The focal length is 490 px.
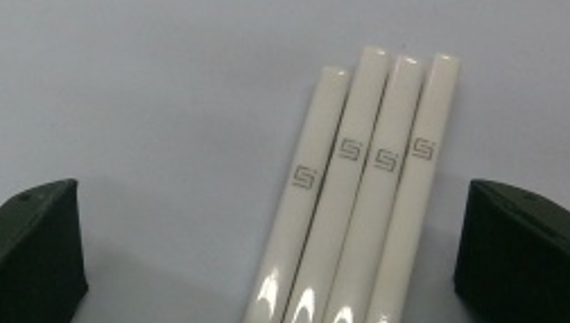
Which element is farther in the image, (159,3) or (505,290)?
(159,3)

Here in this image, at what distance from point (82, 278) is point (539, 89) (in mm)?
120

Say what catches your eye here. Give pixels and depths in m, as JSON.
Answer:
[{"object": "chopsticks", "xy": [344, 256], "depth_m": 0.099}]

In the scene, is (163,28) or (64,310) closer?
(64,310)

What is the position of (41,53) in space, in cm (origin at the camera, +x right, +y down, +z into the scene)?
(-6.5, -2.9, 12.6)

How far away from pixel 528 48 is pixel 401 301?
84mm

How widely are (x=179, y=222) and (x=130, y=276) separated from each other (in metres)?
0.016

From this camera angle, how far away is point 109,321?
0.308ft

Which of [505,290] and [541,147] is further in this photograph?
[541,147]

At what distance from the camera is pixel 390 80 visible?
0.123 meters

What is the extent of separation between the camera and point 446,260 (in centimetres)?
10.8

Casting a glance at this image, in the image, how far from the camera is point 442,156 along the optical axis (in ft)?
0.396

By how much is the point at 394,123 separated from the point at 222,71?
45 millimetres

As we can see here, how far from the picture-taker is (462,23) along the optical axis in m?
0.143

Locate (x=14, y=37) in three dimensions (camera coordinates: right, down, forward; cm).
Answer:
(-7.4, -3.4, 12.7)

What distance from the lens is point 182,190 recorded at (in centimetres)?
11.0

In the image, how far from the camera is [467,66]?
0.136 metres

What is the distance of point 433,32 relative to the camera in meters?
0.141
